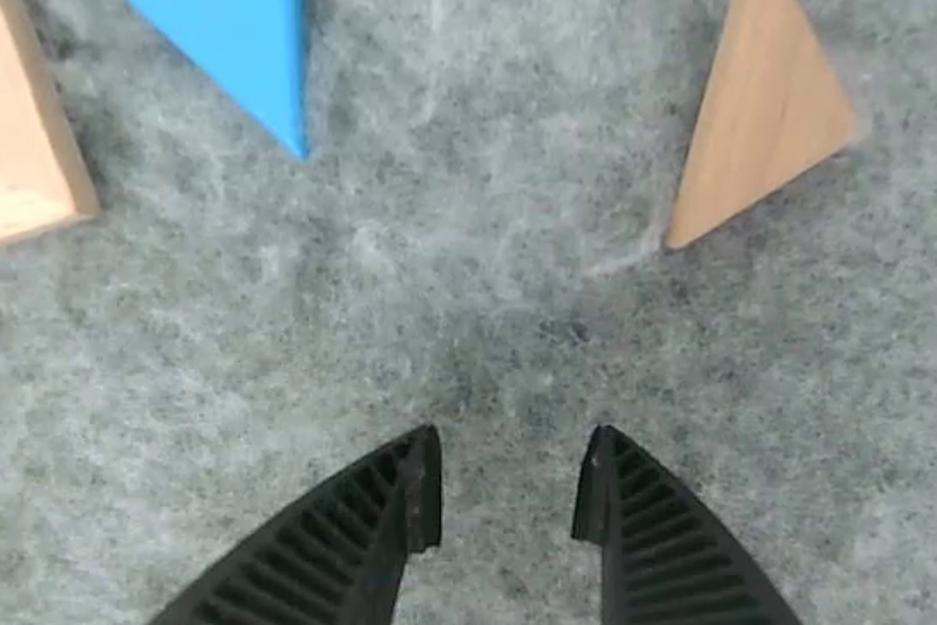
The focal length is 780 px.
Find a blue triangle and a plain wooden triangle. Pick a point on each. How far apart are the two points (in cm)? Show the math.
Blue triangle: at (235, 11), depth: about 11.7 cm
Plain wooden triangle: at (766, 88), depth: about 12.2 cm
Gap in the image plane: about 8.1 cm
Depth gap = 12.2 - 11.7 = 0.5 cm
Distance = sqrt(gap in the image plane^2 + depth gap^2) = sqrt(8.1^2 + 0.5^2) = 8.1 cm
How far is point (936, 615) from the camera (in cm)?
14.8
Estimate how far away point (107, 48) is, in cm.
12.3
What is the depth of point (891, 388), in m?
0.141
